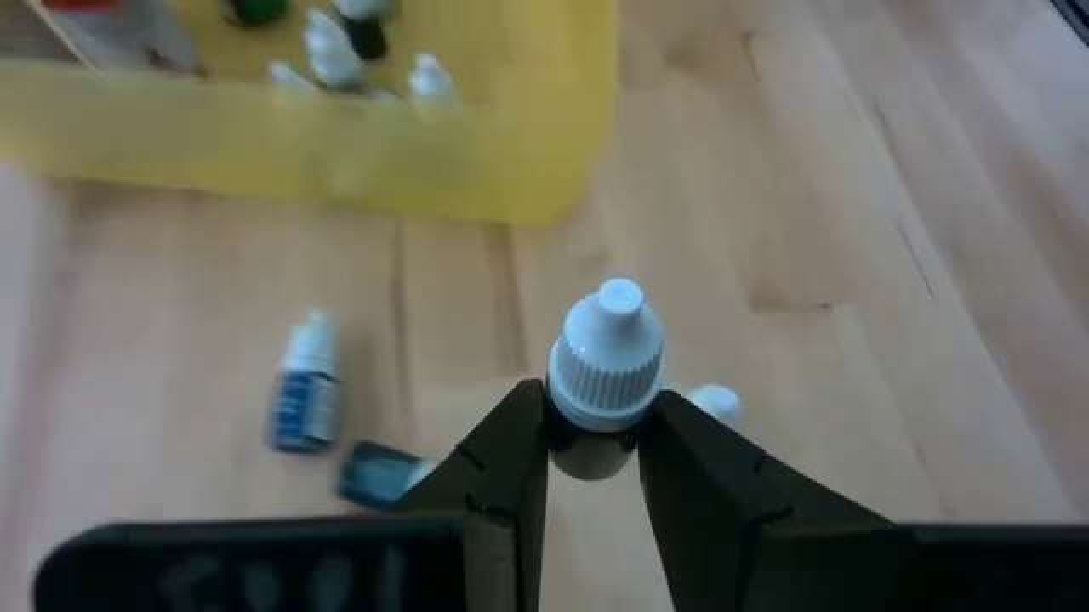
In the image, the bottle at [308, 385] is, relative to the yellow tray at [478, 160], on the left.
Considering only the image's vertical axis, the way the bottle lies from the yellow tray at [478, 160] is down.
